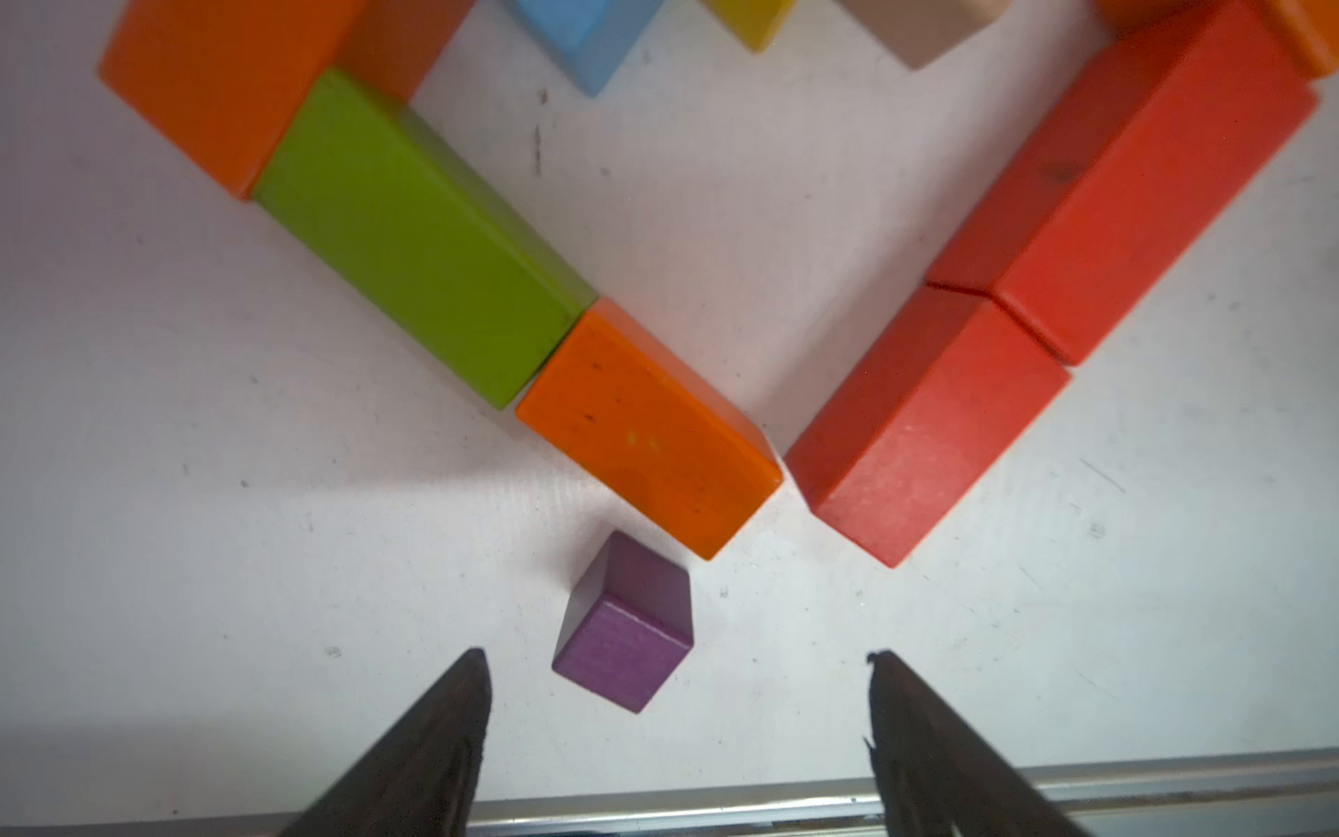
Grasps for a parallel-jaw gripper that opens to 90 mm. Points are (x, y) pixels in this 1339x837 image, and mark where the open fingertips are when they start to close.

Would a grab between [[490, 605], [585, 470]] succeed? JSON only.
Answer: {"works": false, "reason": "misses"}

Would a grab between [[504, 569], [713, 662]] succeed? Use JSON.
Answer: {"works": true}

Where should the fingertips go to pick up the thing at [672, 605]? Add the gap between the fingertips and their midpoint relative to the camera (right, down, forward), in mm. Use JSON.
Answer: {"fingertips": [[552, 557], [696, 635]], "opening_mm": 53, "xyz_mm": [-14, 55, 148]}

